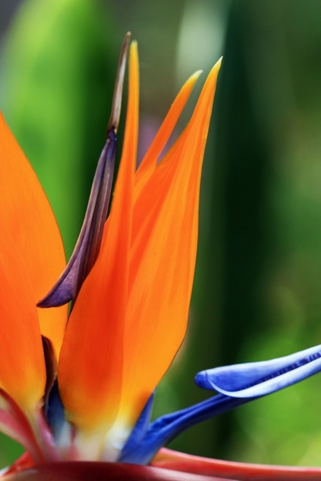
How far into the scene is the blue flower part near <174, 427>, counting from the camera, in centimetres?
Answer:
22.4
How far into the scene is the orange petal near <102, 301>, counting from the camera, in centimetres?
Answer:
20.2
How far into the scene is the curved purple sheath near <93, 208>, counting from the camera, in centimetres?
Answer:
20.2
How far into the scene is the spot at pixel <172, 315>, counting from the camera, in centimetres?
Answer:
21.4
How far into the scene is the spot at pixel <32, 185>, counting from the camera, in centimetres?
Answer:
21.8
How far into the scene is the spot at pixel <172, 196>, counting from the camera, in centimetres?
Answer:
20.8
